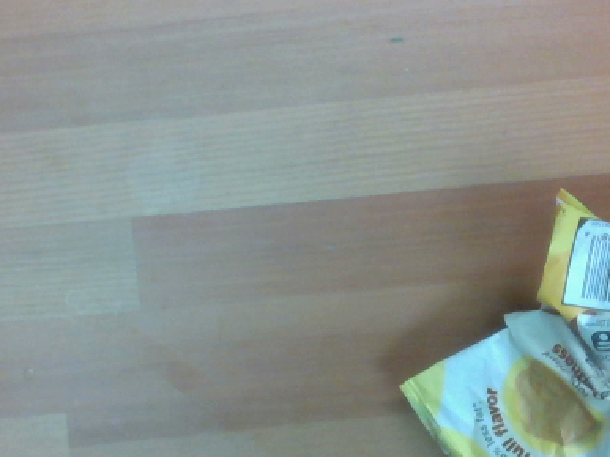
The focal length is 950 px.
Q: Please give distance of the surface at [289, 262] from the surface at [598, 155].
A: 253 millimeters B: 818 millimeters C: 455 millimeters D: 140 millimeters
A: D
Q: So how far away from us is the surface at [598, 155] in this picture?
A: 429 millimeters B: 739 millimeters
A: A
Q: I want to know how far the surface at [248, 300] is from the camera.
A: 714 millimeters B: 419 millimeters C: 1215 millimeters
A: B
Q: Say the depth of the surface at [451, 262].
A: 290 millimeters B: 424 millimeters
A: B
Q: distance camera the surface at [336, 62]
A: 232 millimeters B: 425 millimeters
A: B
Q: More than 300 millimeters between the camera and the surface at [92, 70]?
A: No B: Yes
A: B
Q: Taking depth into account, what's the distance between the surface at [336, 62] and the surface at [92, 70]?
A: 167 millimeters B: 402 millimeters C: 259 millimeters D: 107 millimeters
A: D
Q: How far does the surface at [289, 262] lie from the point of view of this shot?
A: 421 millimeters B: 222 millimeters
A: A
